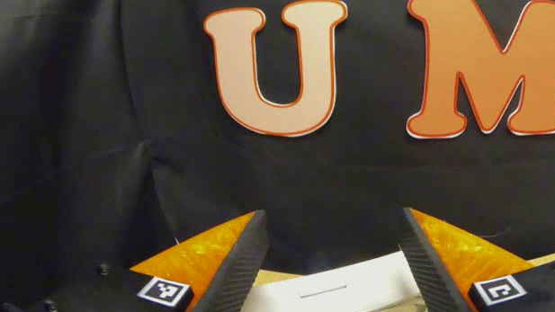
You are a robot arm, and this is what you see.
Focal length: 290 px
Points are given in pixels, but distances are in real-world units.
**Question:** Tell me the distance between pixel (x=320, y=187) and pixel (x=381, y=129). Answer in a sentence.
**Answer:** The estimated distance from pixel (x=381, y=129) to pixel (x=320, y=187) is 0.206 m.

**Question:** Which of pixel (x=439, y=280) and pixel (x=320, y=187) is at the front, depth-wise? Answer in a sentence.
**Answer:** Comparing how far pixel (x=439, y=280) and pixel (x=320, y=187) are from the camera, the nearer is pixel (x=439, y=280).

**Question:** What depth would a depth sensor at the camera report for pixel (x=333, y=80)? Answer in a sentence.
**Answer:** In this image, the depth of pixel (x=333, y=80) is roughly 0.520 m.

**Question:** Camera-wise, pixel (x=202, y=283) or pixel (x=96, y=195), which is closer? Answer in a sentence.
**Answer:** Out of pixel (x=202, y=283) and pixel (x=96, y=195), closest to the camera is pixel (x=202, y=283).

